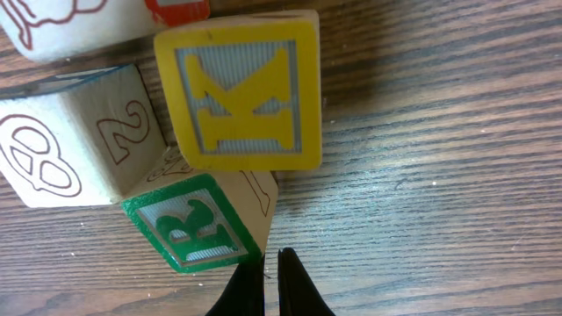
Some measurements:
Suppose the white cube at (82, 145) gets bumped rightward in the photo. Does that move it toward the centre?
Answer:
yes
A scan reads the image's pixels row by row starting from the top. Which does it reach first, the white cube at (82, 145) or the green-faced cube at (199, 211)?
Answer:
the white cube
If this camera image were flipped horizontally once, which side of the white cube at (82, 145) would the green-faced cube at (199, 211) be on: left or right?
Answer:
left
